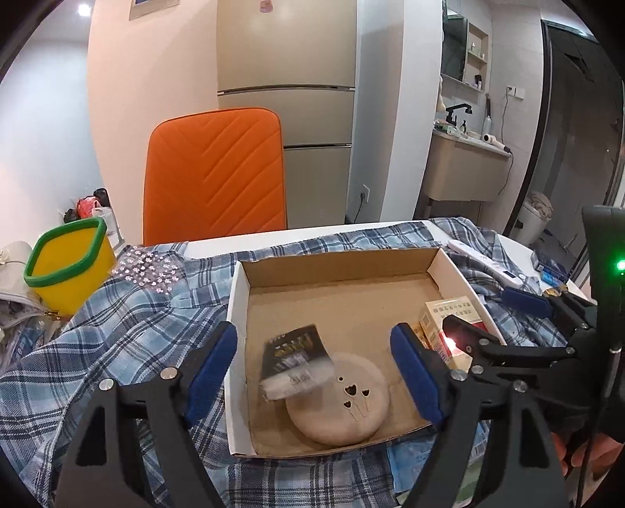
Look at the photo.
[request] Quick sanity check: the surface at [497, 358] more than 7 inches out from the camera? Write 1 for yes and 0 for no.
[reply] 0
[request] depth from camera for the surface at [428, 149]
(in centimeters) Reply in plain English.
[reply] Seen from the camera, the surface at [428, 149] lies at a depth of 105.9 centimeters.
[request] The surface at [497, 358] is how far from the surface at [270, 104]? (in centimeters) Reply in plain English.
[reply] The straight-line distance between the surface at [270, 104] and the surface at [497, 358] is 92.2 centimeters.
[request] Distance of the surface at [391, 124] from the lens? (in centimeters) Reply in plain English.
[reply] In this image, the depth of the surface at [391, 124] is roughly 98.0 centimeters.
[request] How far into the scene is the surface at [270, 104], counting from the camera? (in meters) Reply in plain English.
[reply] The surface at [270, 104] sits 0.727 meters from the camera.
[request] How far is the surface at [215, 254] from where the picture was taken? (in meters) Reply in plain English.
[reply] In camera coordinates, the surface at [215, 254] has a depth of 0.311 meters.
